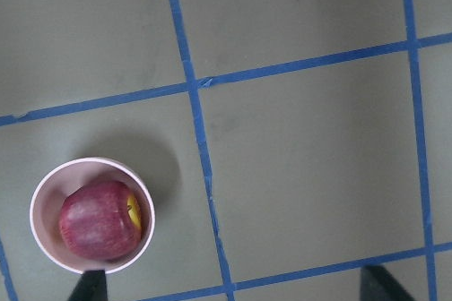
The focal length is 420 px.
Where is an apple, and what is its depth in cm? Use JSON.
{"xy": [99, 218], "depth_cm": 38.5}
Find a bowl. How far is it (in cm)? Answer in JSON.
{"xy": [83, 171], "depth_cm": 43.6}
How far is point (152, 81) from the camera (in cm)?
43.0
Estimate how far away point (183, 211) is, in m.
0.458
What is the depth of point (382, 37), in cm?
43.0
